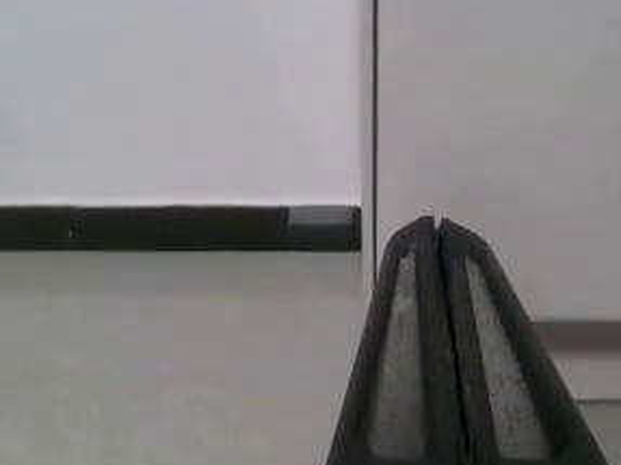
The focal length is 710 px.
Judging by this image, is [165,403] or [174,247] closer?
[165,403]

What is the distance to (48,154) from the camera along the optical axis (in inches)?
37.93

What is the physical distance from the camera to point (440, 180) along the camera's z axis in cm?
61.8

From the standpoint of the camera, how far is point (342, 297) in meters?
0.961

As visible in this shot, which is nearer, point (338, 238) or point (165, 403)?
point (165, 403)

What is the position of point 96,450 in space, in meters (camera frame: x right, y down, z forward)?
(-0.240, 0.246, 0.803)

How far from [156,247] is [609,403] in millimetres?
645

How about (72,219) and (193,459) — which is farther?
(72,219)

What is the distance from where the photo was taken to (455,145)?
0.596 meters

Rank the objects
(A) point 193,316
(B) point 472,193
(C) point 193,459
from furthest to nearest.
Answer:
(A) point 193,316, (C) point 193,459, (B) point 472,193

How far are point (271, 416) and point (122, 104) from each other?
1.403 ft

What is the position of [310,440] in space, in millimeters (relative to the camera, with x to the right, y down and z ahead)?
(-1, 237, 796)

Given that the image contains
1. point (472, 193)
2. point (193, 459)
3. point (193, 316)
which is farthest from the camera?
point (193, 316)

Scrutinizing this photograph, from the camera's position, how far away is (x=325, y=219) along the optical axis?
0.995 metres

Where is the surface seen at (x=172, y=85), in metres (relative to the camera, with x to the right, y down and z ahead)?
(-0.168, -0.179, 0.894)

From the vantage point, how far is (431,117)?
58.2 cm

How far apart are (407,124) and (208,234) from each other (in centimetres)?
49.3

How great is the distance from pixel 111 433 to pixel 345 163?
17.32 inches

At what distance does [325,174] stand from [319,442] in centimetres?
36.4

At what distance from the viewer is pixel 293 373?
0.869 meters

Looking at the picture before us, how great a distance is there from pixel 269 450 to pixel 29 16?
1.867ft

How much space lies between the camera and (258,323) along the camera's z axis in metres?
0.931

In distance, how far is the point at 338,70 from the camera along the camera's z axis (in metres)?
0.868
